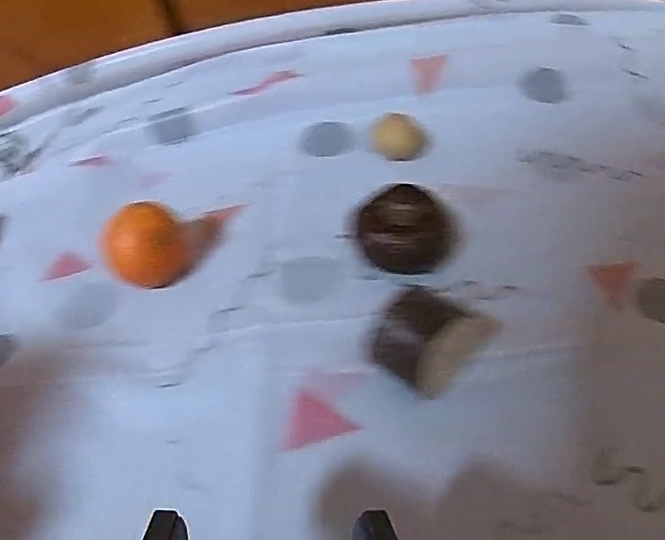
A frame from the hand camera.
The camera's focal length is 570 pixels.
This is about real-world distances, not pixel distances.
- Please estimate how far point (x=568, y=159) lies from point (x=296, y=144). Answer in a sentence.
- As the crow flies, point (x=568, y=159) to point (x=296, y=144) is 15.5 centimetres.
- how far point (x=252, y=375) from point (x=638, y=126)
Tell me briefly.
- Straight-line distance, point (x=252, y=375) to point (x=638, y=126): 26.7 centimetres.
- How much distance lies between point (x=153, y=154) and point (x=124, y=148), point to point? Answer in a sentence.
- From point (x=153, y=154) to point (x=124, y=148) it is 2.3 centimetres.
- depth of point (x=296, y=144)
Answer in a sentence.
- Point (x=296, y=144) has a depth from the camera of 33.3 centimetres.
